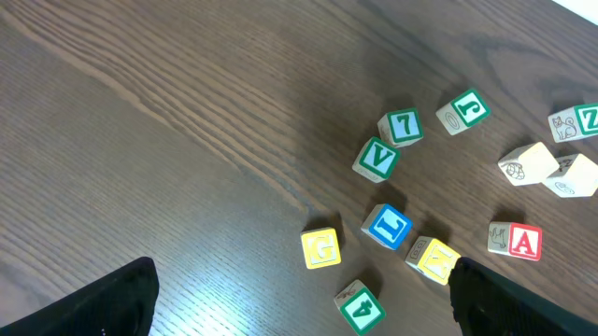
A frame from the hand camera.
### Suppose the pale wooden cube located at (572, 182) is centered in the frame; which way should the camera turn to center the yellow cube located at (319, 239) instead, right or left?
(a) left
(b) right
a

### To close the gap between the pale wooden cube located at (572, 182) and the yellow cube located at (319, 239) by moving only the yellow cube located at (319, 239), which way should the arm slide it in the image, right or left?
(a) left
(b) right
b

